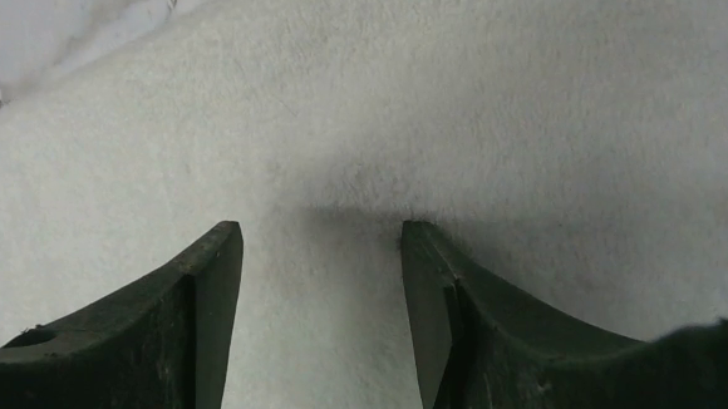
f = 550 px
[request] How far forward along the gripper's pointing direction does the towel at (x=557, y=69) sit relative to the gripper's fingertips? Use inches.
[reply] 0.7 inches.
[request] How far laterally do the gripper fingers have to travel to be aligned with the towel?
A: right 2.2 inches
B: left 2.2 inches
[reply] A
